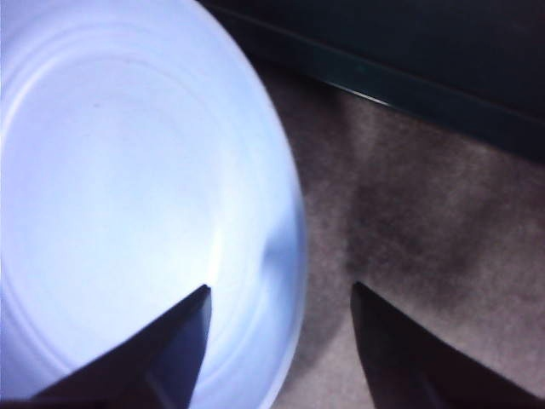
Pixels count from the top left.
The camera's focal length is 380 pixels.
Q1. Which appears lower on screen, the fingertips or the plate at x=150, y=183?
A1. the fingertips

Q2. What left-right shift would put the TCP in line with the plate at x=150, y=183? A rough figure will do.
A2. left: 0.05 meters

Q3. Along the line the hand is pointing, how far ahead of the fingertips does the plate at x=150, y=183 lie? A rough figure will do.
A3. 0.04 meters

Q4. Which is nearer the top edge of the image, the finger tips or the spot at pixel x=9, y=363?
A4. the finger tips

